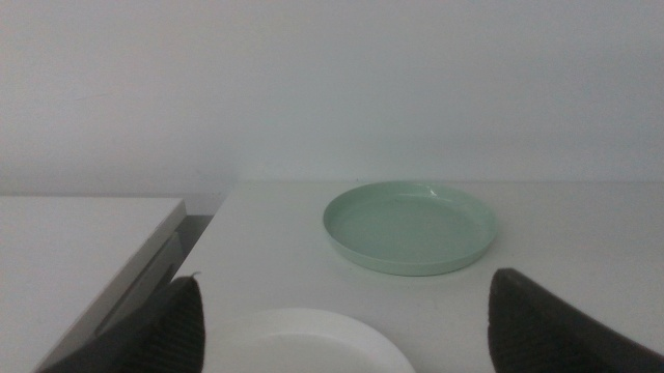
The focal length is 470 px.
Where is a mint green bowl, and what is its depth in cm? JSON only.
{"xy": [409, 225], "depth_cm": 55.1}
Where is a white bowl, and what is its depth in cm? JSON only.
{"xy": [310, 342], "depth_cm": 37.7}
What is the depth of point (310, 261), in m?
0.490
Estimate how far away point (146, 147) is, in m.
0.672
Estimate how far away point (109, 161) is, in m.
0.686
